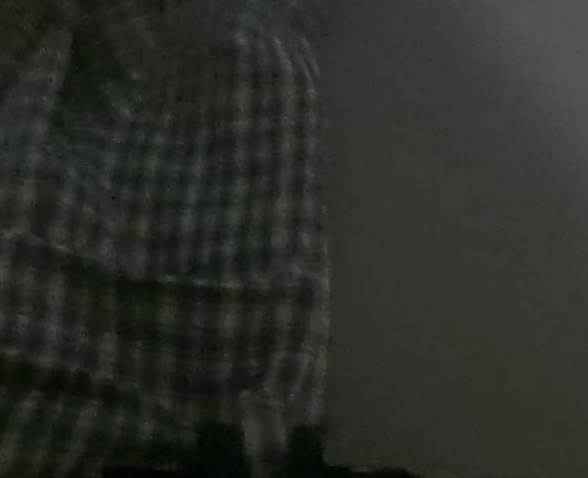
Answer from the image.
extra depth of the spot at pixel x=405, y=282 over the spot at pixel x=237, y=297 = 4 cm
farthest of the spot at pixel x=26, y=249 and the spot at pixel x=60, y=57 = The spot at pixel x=60, y=57
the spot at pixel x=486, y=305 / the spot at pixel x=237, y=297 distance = 8 cm
